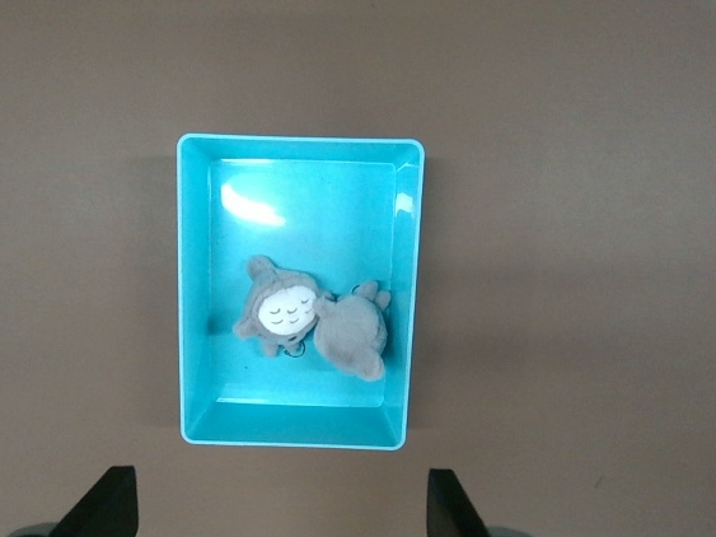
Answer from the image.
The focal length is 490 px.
- Is the small grey plush toy at pixel (x=350, y=331) thinner than 5 inches across? (yes/no)
- Yes.
- Does the small grey plush toy at pixel (x=350, y=331) need to move down or up in the image so that it reaches the blue container at pixel (x=327, y=206)?
- Up.
